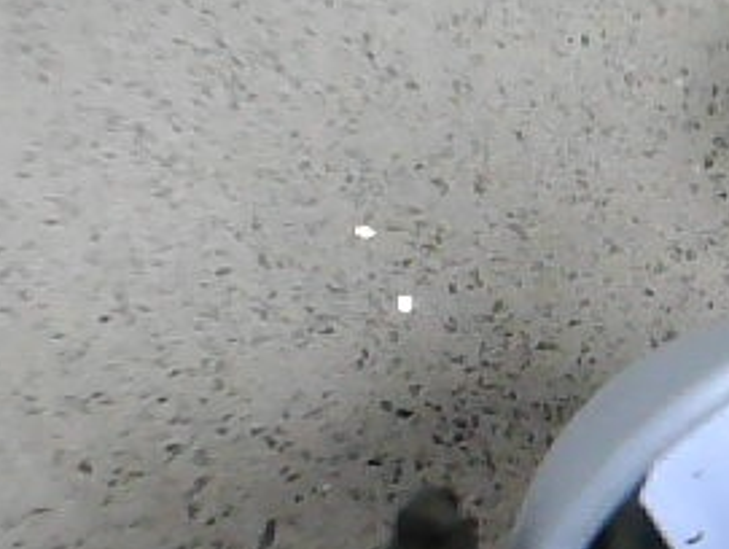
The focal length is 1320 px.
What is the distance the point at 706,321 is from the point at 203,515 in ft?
0.361

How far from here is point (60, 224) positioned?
0.284 metres

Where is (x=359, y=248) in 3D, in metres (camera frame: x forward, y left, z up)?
(0.282, 0.001, 0.005)

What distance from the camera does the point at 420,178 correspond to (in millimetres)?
287

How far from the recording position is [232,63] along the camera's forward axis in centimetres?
29.7

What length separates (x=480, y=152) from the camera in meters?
0.290

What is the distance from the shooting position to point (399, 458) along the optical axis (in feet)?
0.870

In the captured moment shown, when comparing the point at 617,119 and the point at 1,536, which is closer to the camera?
the point at 1,536

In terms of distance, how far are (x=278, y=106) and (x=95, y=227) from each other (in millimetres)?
47

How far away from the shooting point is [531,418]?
10.54 inches

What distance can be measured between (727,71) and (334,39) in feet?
0.295

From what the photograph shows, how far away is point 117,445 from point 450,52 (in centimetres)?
11.2

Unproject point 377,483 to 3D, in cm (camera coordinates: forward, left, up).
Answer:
(26.4, -0.3, -4.1)

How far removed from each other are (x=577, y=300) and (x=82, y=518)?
10.8 cm

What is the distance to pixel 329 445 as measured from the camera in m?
0.266

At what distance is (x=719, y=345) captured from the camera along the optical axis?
0.115 metres

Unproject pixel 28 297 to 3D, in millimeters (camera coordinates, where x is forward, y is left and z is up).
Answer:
(278, 67, -5)

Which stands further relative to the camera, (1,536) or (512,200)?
(512,200)

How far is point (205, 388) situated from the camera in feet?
0.889
